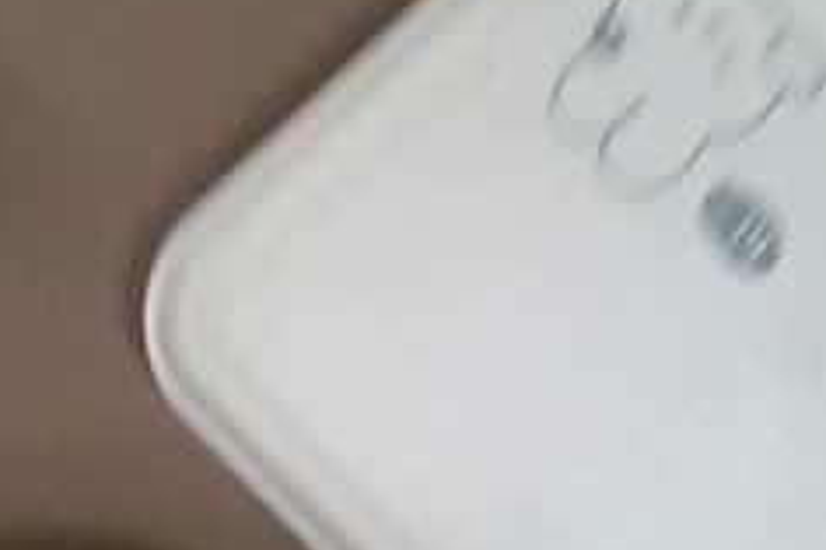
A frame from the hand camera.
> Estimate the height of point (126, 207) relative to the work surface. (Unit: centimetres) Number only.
0.0
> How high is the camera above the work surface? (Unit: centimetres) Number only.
34.9
